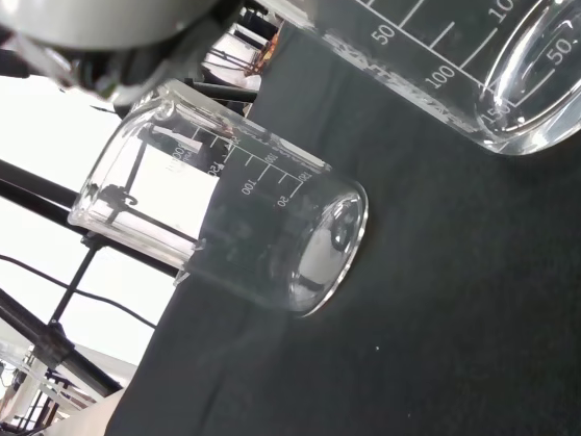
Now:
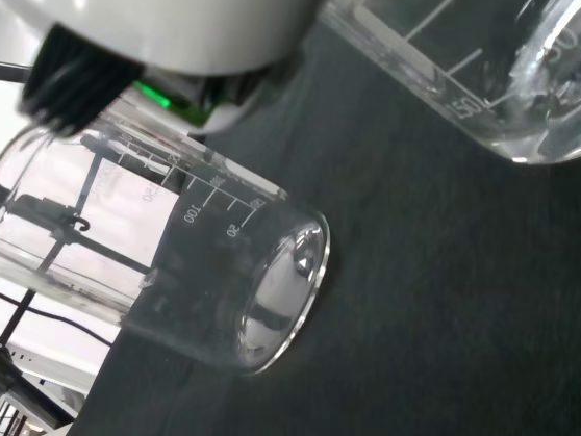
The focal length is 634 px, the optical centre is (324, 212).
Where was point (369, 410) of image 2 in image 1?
[402, 331]
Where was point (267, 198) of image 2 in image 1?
[313, 171]
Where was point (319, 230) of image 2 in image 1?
[358, 198]
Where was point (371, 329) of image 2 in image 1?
[403, 272]
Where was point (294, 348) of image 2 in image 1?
[338, 294]
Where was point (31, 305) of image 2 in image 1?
[79, 287]
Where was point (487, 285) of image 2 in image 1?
[495, 228]
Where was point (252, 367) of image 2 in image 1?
[303, 311]
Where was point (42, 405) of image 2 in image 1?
[92, 375]
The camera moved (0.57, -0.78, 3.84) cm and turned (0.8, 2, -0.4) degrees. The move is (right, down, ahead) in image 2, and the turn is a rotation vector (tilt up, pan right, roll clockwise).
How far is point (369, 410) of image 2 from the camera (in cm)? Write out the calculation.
Match in image 1: (402, 331)
Lens distortion: small
Without the rotation = (402, 331) rotated by (-0.8, -2, 0.4) degrees = (379, 340)
Disparity in y = 340 - 410 = -70 px
Pixels from centre = 340 - 212 = 128 px
Depth = (focal length * move down - pixels from centre * move ahead) / disparity = (634 * (-0.78) - 128 * 3.84) / (-70) = (-494.52 - 491.52) / (-70) = -986.04 / (-70) = 14.1 cm
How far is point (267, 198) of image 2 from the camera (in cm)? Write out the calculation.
Match in image 1: (313, 171)
Lens distortion: small
Without the rotation = (313, 171) rotated by (-0.8, -2, 0.4) degrees = (291, 180)
Disparity in x = 291 - 267 = 24 px
Pixels from centre = 291 - 324 = -33 px
Depth = (focal length * move right - pixels from centre * move ahead) / disparity = (634 * 0.57 - (-33) * 3.84) / 24 = (361.38 - (-126.72)) / 24 = 488.1 / 24 = 20.3 cm
